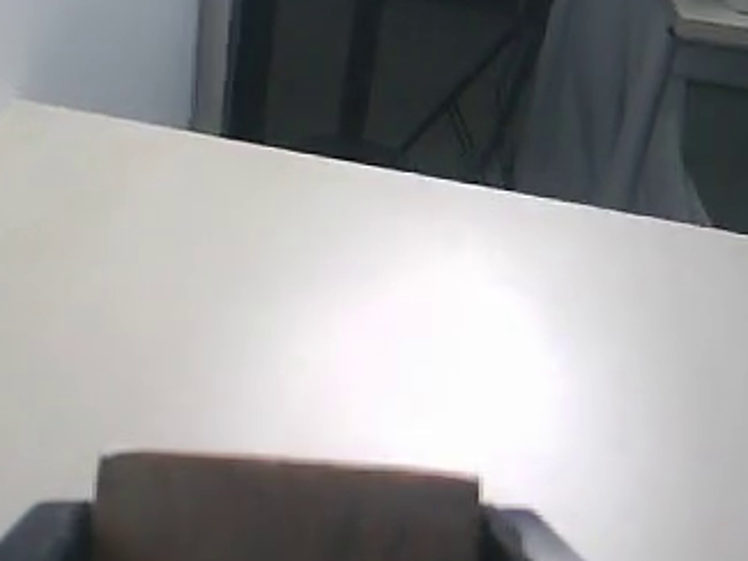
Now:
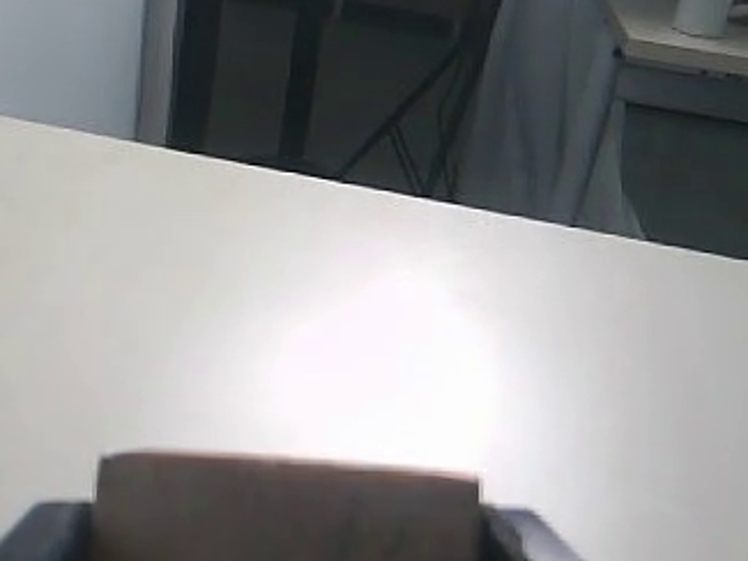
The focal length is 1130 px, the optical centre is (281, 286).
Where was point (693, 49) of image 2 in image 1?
[744, 27]
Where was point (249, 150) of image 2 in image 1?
[308, 131]
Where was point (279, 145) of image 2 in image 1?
[339, 125]
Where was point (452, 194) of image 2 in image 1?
[508, 174]
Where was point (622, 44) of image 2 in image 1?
[674, 23]
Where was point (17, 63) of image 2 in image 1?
[77, 56]
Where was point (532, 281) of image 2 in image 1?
[564, 265]
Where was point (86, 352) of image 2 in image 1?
[135, 334]
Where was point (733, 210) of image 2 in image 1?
out of view
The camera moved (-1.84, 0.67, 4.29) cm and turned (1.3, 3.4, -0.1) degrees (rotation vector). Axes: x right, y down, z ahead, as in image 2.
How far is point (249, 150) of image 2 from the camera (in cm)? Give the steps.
In image 1: (308, 131)
Lens distortion: small
With the camera's turn undone = (308, 131) rotated by (-1.3, -3.4, 0.1) degrees = (241, 157)
Shift in x = 241 - 249 = -8 px, too small to triangulate
Estimated depth: about 279.4 cm
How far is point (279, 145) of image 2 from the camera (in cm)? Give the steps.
In image 1: (339, 125)
Lens distortion: small
With the camera's turn undone = (339, 125) rotated by (-1.3, -3.4, 0.1) degrees = (272, 151)
Shift in x = 272 - 279 = -7 px, too small to triangulate
Estimated depth: about 282.0 cm
